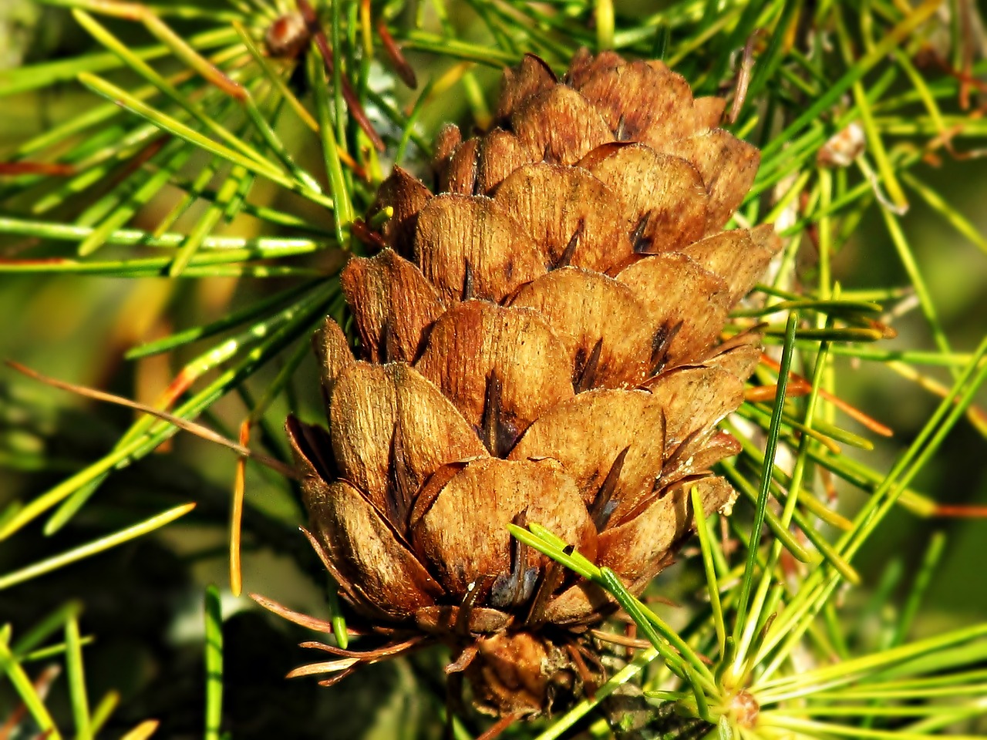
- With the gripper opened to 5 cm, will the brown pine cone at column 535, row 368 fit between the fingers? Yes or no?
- yes
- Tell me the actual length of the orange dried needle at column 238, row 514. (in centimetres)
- Physically, the orange dried needle at column 238, row 514 is about 1 cm in length.
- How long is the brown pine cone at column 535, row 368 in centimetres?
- In the real world, the longest dimension of the brown pine cone at column 535, row 368 is about 3 cm.
